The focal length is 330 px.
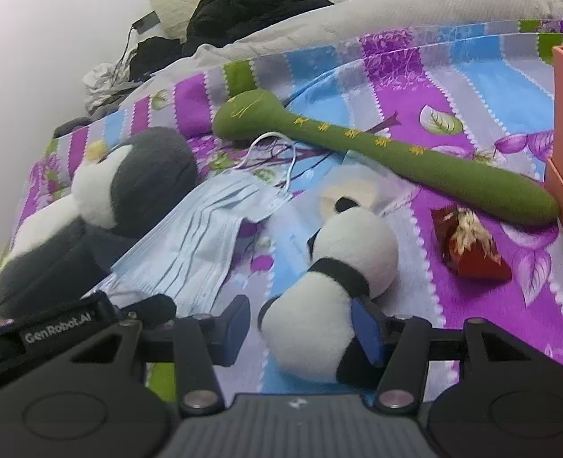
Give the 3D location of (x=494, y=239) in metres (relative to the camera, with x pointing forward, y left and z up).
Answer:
(0.196, -0.146, -0.008)

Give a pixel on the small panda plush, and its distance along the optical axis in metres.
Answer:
(339,269), 0.170 metres

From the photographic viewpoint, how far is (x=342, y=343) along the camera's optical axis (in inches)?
6.01

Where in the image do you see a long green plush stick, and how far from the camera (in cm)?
(384, 147), 27.3 cm

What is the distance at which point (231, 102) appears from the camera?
1.463 ft

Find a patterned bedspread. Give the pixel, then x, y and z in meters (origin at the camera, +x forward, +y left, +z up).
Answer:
(496,79), at (0.310, -0.255, 0.179)

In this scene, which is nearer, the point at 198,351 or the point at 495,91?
the point at 198,351

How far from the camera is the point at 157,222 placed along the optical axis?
31.7 cm

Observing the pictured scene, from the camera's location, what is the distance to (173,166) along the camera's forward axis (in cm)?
32.2

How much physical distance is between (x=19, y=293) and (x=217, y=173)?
0.258 m

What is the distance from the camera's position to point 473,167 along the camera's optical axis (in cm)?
21.4

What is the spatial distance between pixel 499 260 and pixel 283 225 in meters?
0.176

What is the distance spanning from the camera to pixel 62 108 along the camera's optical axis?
130.6cm

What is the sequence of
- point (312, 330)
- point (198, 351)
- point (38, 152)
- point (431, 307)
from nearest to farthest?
point (198, 351), point (312, 330), point (431, 307), point (38, 152)

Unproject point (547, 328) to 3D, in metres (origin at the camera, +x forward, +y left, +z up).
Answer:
(0.140, -0.150, -0.058)

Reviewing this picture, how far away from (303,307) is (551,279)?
15.5 cm

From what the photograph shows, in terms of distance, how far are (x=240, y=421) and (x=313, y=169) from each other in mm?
298

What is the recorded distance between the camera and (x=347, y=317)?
0.517 ft

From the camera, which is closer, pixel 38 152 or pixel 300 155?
pixel 300 155

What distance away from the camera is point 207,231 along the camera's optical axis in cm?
27.7
